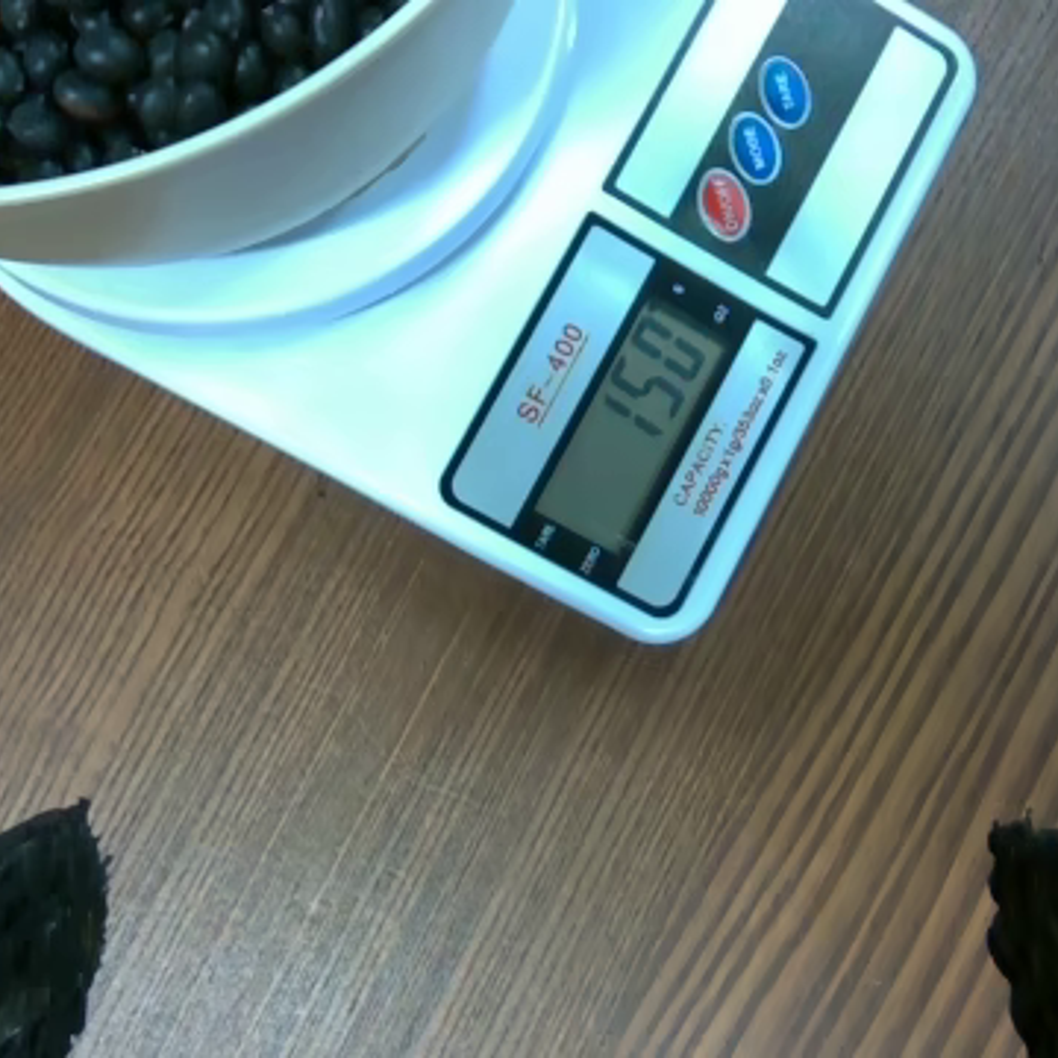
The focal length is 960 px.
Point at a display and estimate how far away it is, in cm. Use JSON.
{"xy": [648, 395], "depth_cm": 20.0}
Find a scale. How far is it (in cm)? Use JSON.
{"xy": [539, 339], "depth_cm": 19.8}
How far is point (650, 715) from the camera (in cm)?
21.4
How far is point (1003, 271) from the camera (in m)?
0.224
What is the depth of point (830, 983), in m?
0.210
